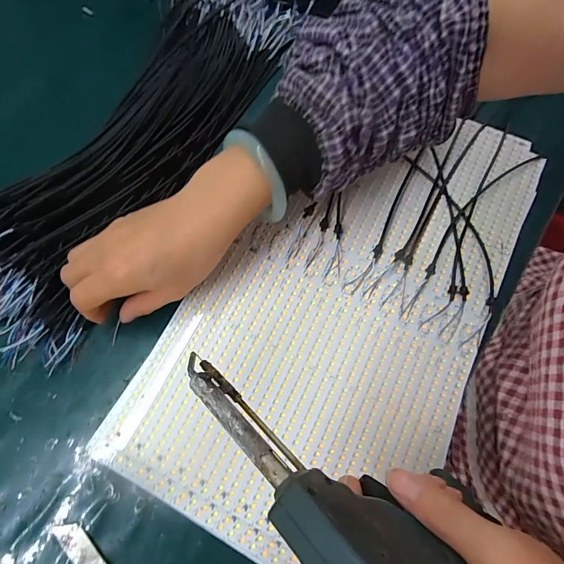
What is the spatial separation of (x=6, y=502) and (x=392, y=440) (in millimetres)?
308

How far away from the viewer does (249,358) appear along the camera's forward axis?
0.949 feet

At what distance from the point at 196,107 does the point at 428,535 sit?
1.293 feet

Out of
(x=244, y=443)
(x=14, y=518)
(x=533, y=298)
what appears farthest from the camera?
(x=533, y=298)

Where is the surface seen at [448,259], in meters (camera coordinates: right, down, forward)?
(0.146, -0.016, 0.352)

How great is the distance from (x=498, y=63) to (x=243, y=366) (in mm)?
267

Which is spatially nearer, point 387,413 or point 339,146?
point 339,146

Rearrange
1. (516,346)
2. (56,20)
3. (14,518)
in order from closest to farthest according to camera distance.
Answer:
(14,518) < (516,346) < (56,20)

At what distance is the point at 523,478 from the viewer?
240 mm

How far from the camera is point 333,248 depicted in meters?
0.339

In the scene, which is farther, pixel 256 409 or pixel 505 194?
pixel 505 194

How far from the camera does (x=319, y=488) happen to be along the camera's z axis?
162 millimetres

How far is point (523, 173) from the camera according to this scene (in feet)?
1.306

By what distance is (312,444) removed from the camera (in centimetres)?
27.0

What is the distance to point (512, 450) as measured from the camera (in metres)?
0.267

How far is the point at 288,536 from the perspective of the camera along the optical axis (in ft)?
0.499

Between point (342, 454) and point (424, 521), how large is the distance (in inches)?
3.75

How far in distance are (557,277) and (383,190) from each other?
0.167 m

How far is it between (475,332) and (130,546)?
12.96 inches

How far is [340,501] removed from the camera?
162 mm

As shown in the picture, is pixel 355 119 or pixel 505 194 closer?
pixel 355 119

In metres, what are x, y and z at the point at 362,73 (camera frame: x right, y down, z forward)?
(0.047, -0.127, 0.252)

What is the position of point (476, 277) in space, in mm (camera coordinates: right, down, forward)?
(170, 0, 349)
